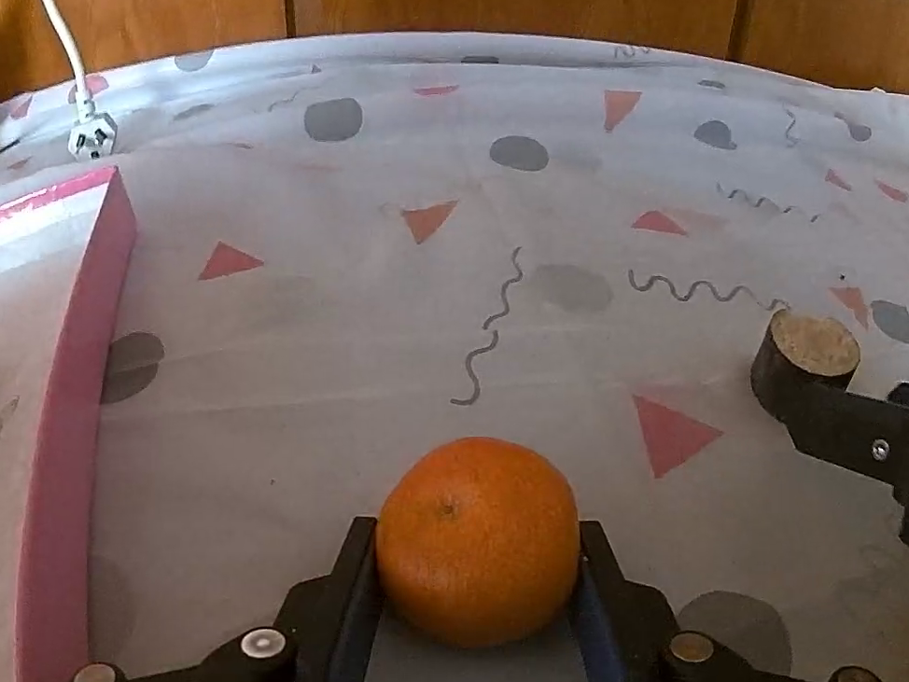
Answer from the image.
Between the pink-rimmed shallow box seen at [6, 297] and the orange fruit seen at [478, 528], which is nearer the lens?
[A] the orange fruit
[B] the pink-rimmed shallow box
[A]
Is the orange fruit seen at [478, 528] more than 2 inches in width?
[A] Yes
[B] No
[B]
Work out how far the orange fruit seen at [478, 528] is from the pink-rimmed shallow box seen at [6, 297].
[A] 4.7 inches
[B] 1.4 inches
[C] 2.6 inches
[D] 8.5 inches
[D]
